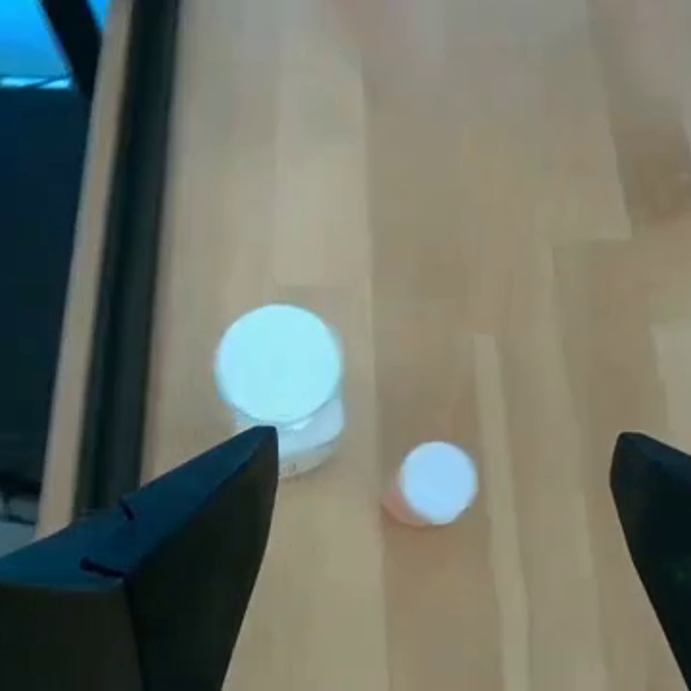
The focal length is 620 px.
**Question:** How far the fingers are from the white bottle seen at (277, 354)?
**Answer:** 9.8 centimetres.

